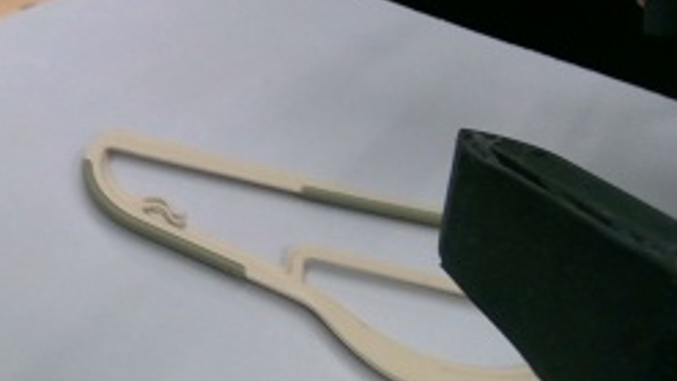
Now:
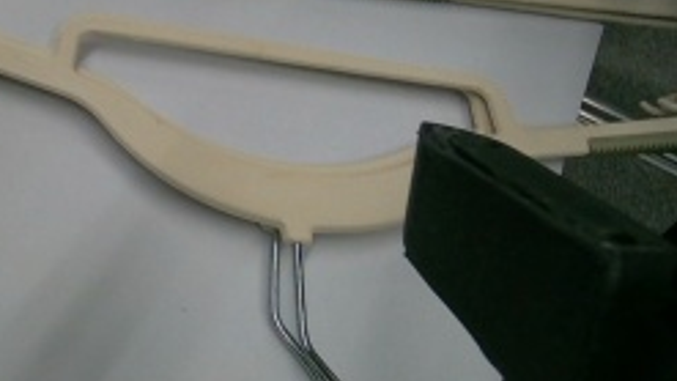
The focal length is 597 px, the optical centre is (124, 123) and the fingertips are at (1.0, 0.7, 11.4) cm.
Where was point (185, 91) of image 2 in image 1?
[376, 305]
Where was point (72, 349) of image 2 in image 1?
out of view
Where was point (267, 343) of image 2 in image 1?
out of view
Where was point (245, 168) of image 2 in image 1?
[424, 363]
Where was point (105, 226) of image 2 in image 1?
out of view
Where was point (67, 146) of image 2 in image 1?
[301, 338]
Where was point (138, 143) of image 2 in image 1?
[351, 338]
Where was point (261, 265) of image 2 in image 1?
out of view
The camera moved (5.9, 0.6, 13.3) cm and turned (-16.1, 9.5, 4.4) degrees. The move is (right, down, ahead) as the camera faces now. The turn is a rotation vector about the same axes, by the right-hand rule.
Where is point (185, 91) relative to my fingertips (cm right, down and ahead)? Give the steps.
Match in image 1: (376, 305)
Lens distortion: small
With the camera's turn undone = (376, 305) rotated by (16.1, -9.5, -4.4) degrees = (264, 113)
Parallax in x = 264 − 185 = 79 px
Pixels from centre = 264 − 124 = 140 px
Depth = (focal length × move right − pixels from centre × move ahead) / parallax = (597 × 5.9 − 140 × 13.3) / 79 = (3522.3 − 1862) / 79 = 1660.3 / 79 = 21.0 cm
Right of the camera = (x − centre x) × depth / focal length = (185 − 124) × 21.0 / 597 = 2.1 cm
Down from the camera = (y − centre y) × depth / focal length = (91 − 123) × 21.0 / 597 = -1.1 cm
Offset = (right, down, depth) − fingertips = (2.1, -1.1, 21.0) − (1.0, 0.7, 11.4) = (1.1, -1.8, 9.6) cm
Would closing now pinch that exact spot? no
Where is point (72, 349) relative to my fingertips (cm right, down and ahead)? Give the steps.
Match in image 1: out of view, so can't triangulate
Depth ≈ 15.0 cm
Right of the camera = (x − centre x) × depth / focal length = (72 − 124) × 15.0 / 597 = -1.3 cm
Down from the camera = (y − centre y) × depth / focal length = (349 − 123) × 15.0 / 597 = 5.7 cm
Offset = (right, down, depth) − fingertips = (-1.3, 5.7, 15.0) − (1.0, 0.7, 11.4) = (-2.3, 5.0, 3.6) cm
Would closing now pinch that exact spot? no
